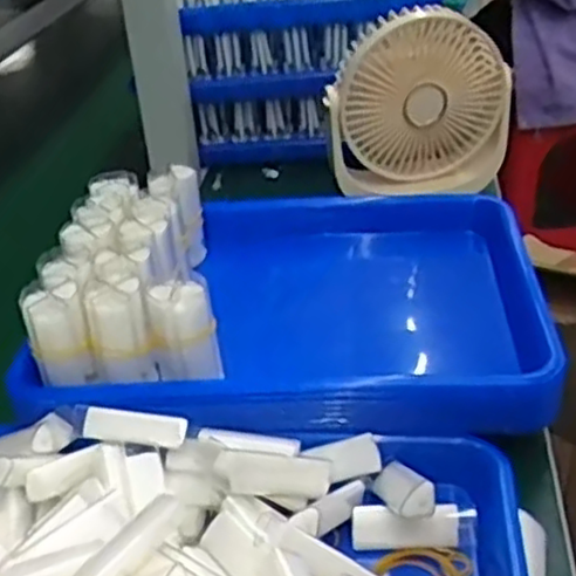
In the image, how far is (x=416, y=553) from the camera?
41.5 centimetres

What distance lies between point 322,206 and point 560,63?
119.1 cm

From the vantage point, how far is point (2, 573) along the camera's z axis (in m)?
0.345

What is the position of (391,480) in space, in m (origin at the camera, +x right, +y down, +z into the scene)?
(0.056, 0.104, 0.439)

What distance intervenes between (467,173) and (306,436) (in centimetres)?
40.1

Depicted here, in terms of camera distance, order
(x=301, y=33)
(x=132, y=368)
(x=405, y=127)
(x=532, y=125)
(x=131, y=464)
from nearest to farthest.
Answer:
(x=131, y=464) → (x=132, y=368) → (x=405, y=127) → (x=301, y=33) → (x=532, y=125)

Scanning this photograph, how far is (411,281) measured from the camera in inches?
26.22

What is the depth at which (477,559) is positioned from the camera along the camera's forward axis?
1.369ft

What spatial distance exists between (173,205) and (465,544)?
30.1 cm

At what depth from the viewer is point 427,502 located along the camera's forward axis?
0.399 m

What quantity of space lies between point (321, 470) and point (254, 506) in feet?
0.143

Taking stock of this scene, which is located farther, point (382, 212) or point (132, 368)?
point (382, 212)

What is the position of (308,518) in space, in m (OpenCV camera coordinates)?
(0.010, 0.112, 0.396)

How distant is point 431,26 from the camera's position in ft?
2.204

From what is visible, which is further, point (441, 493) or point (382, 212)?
point (382, 212)

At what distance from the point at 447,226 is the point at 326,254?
0.324 ft

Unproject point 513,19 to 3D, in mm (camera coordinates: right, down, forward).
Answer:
(458, -544, 1700)

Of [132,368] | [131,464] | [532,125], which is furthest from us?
[532,125]

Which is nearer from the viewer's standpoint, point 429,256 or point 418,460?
point 418,460

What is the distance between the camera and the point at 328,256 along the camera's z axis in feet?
2.187

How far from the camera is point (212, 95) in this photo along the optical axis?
835mm

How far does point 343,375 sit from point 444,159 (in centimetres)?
22.8

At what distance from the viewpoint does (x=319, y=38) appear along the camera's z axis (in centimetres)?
84.1
